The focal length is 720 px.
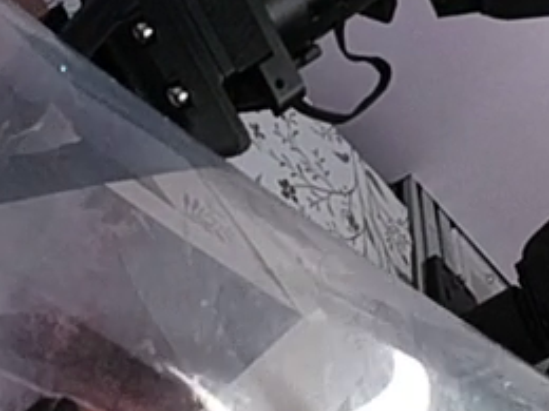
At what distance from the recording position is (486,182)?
0.699 metres

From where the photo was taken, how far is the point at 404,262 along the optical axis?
1.861 feet

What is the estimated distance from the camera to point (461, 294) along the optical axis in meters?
0.604

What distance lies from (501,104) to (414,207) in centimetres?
12.7

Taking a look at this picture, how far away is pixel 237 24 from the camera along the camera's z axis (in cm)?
21.4

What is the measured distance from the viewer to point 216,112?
20.8 cm

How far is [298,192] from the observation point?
1.592 ft

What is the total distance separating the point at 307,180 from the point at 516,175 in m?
0.285

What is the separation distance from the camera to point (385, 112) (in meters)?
0.663

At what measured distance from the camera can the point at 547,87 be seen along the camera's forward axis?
0.633 m

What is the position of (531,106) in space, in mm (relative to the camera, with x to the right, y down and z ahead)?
(242, -90, 645)

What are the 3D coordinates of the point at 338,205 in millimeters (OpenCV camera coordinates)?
(47, 0, 527)

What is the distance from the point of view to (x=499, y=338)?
49.5 centimetres

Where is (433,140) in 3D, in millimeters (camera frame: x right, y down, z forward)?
(153, -61, 676)
